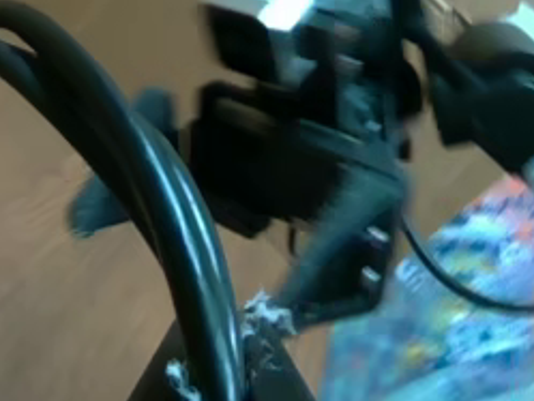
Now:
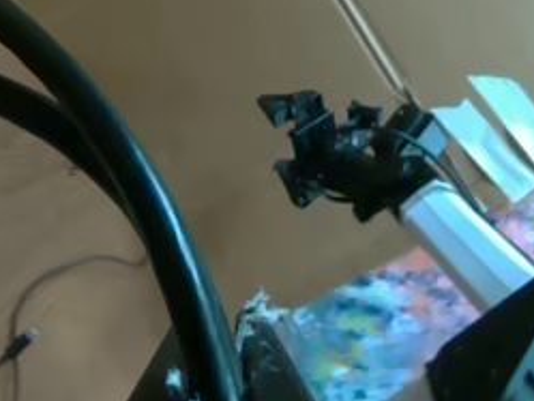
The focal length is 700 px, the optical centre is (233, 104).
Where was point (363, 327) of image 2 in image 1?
[471, 266]
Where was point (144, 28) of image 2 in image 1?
[168, 19]
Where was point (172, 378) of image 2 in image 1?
on the gripper
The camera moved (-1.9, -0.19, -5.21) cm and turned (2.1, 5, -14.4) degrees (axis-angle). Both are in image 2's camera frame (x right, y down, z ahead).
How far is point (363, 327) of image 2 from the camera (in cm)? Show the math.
Same point in image 1: (471, 266)
Lens distortion: small
Corrected for the turn = (471, 266) rotated by (-2.1, -5, 14.4) degrees = (358, 335)
Parallax in y = 335 - 327 = 8 px, too small to triangulate
Depth by eye: about 109.4 cm
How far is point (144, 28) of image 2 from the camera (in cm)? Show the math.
Same point in image 1: (168, 19)
Lens distortion: small
Corrected for the turn = (168, 19) rotated by (-2.1, -5, 14.4) degrees = (127, 23)
Parallax in x = 127 - 144 = -17 px
Pixels from centre = 127 - 233 = -106 px
Depth = (focal length * move right - pixels from centre * move ahead) / parallax = (700 * (-1.9) - (-106) * (-5.21)) / (-17) = (-1330 - 552.26) / (-17) = -1882.26 / (-17) = 110.7 cm
